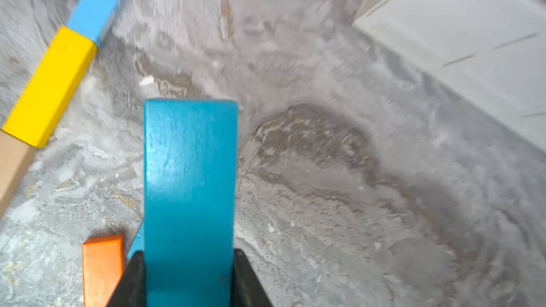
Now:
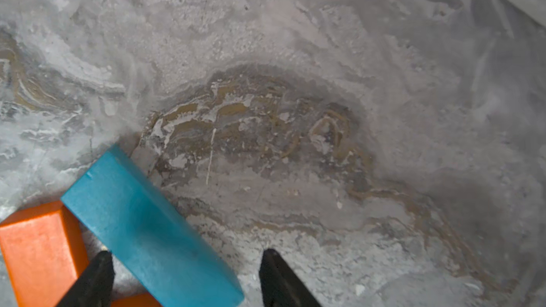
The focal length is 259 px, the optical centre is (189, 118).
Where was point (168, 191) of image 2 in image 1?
[263, 168]
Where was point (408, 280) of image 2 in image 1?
[407, 242]
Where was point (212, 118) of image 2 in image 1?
[288, 129]
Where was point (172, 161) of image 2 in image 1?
[266, 151]
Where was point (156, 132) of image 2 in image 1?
[258, 134]
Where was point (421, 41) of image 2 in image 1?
[398, 99]
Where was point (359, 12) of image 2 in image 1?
[364, 82]
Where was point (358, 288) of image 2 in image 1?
[376, 244]
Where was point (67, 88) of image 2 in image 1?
hidden
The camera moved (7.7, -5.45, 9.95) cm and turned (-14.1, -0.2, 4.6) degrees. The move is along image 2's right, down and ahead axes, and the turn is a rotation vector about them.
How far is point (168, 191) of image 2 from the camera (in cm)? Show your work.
Match in image 1: (263, 168)
Lens distortion: small
Corrected for the turn = (263, 168) rotated by (14.1, 0.2, -4.6) degrees = (264, 98)
Disparity in x = 264 − 168 = 96 px
Pixels from centre = 264 − 189 = 75 px
Depth = (focal length × move right − pixels from centre × move ahead) ÷ disparity = (259 × 7.7 − 75 × 9.95) ÷ 96 = (1994.3 − 746.25) ÷ 96 = 1248.05 ÷ 96 = 13.0 cm
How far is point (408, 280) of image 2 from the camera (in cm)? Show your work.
Match in image 1: (407, 242)
Lens distortion: small, but non-square pixels can throw off triangulation
Depth by eye ≈ 14.1 cm
